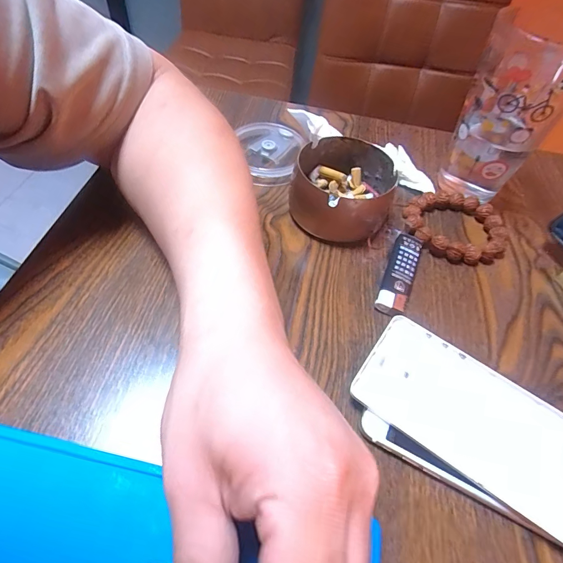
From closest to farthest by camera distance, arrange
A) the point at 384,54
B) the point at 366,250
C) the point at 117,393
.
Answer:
the point at 117,393
the point at 366,250
the point at 384,54

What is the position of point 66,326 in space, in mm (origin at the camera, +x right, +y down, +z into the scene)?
(-145, 30, 251)

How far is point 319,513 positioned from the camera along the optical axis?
108mm

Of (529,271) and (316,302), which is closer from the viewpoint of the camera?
(316,302)

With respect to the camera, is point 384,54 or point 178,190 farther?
point 384,54

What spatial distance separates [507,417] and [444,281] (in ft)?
0.368

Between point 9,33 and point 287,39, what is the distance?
135.9 centimetres

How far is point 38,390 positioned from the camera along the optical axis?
0.737ft

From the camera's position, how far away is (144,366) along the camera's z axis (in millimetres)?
240

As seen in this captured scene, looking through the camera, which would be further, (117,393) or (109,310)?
(109,310)

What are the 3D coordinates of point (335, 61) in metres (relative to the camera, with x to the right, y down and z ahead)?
(0.134, -0.546, 0.923)

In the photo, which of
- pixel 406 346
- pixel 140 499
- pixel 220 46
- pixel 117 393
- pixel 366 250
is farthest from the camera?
pixel 220 46

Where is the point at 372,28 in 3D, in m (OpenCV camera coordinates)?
(0.238, -0.659, 0.968)

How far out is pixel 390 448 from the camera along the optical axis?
21.5 cm

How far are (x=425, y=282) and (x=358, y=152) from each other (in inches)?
5.14

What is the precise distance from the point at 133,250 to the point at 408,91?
926 millimetres

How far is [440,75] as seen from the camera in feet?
2.879

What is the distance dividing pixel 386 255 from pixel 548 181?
23.8 centimetres

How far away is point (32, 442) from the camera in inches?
8.07

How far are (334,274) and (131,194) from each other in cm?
16.3

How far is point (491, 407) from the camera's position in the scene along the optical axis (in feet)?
0.766

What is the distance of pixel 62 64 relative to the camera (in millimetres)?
215

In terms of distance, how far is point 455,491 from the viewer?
8.29 inches
